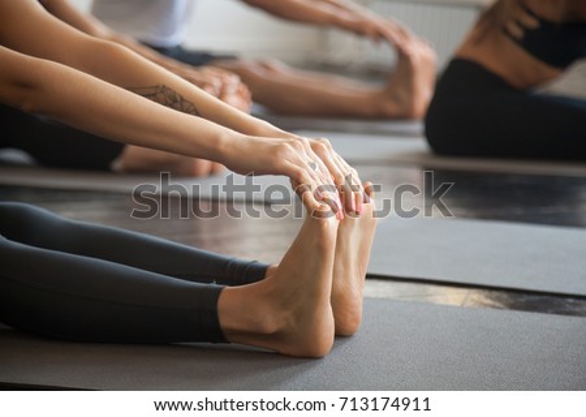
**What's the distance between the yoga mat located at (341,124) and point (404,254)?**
The distance is about 1.75 m.

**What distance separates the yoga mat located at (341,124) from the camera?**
Around 4.33 m.

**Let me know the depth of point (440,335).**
2.15 m or so.

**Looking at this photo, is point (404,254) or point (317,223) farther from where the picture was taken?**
I think point (404,254).

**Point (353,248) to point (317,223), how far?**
They're about 0.14 m apart.

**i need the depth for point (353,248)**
2.04 m from the camera.

